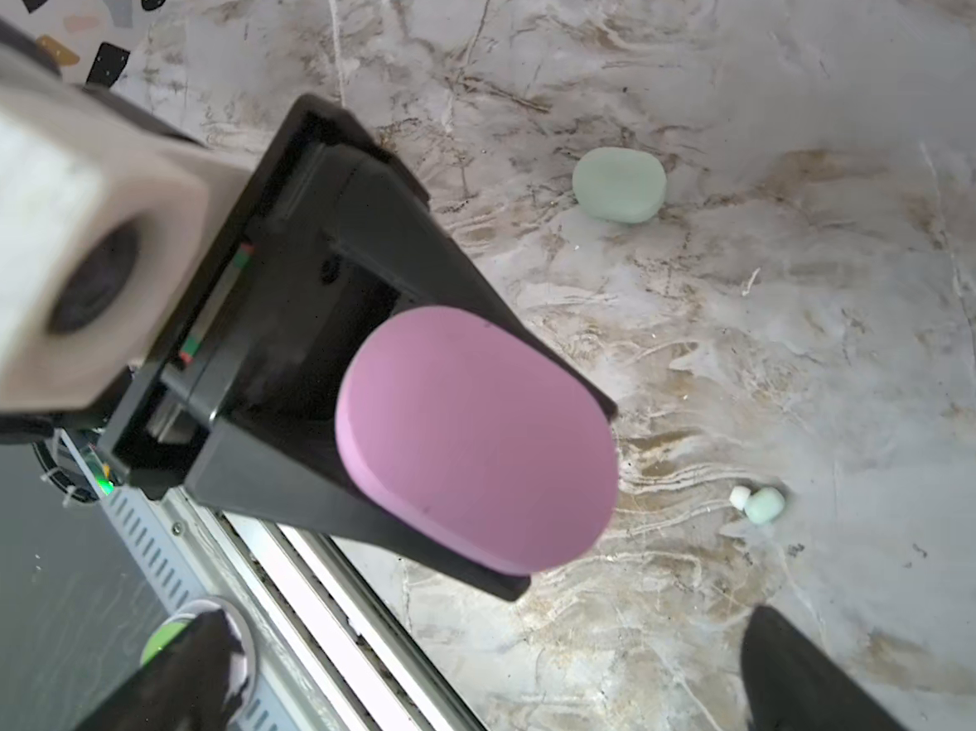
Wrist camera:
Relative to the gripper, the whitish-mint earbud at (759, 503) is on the right.
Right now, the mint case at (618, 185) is 30.3 cm from the gripper tips.
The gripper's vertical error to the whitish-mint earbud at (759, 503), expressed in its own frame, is 13.7 cm down.
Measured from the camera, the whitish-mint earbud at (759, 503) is 31.0 cm away.
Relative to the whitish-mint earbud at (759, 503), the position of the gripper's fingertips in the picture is lower.
